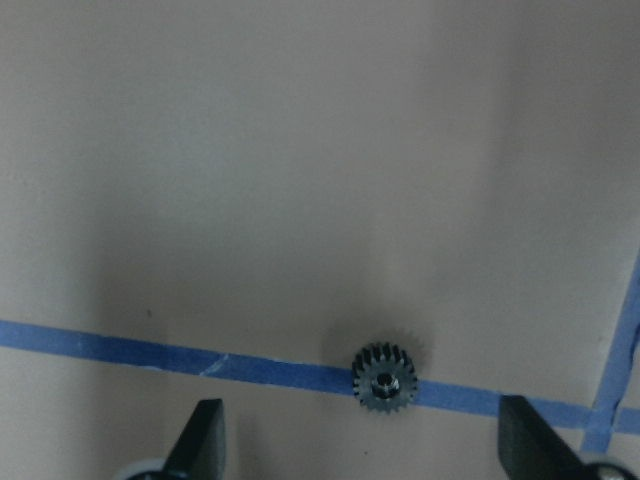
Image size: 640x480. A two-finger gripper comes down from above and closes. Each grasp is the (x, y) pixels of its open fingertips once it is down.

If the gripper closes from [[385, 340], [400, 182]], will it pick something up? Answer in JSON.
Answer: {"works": false, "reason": "misses"}

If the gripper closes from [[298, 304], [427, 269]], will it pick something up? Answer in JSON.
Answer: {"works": false, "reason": "misses"}

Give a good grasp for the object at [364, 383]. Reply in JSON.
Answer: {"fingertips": [[320, 387], [445, 360]]}

